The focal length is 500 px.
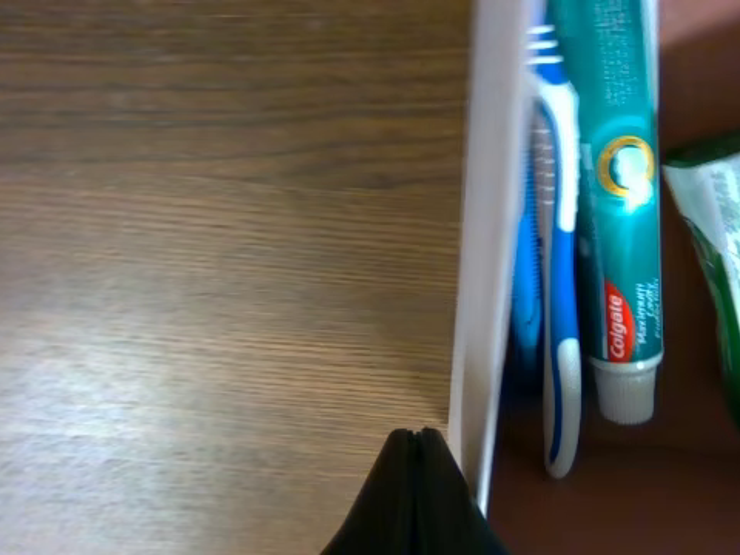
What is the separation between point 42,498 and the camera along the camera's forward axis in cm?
21.8

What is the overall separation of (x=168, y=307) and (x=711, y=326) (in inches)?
7.13

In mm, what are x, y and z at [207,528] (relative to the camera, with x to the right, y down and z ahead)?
(-66, 102, 211)

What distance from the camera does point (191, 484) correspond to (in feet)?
0.670

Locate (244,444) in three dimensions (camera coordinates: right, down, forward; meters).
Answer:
(-0.047, 0.063, 0.194)

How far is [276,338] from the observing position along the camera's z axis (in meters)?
0.177

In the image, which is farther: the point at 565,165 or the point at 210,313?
the point at 210,313

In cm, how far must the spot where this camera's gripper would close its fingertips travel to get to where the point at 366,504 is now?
3.0

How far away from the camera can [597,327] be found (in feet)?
0.453

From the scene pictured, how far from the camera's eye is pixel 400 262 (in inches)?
6.38

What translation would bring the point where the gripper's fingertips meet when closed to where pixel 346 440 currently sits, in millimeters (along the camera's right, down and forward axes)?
(-17, 26, 92)

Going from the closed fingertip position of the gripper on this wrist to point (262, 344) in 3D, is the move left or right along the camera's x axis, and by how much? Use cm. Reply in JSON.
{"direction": "left", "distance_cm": 4.6}

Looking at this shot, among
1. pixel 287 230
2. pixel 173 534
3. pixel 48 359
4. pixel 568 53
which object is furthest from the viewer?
pixel 173 534

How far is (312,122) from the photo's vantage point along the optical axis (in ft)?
0.501

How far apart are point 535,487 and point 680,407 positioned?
57mm

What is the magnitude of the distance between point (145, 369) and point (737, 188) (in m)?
0.193

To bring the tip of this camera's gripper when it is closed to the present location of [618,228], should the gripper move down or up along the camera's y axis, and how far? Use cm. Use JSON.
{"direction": "up", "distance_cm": 4.7}

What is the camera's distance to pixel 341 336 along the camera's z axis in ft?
0.569

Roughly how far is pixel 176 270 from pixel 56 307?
48mm

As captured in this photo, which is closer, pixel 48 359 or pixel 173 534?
pixel 48 359

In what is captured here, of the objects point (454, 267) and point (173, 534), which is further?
point (173, 534)

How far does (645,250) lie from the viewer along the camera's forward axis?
0.419 feet

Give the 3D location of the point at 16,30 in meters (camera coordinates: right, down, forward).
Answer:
(-0.103, -0.073, 0.158)

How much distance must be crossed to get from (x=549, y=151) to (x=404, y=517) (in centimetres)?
9.9

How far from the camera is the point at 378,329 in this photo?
17.0cm

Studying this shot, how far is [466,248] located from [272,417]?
9.5 cm

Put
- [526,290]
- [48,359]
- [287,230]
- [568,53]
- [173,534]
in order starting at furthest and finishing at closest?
1. [173,534]
2. [48,359]
3. [287,230]
4. [526,290]
5. [568,53]
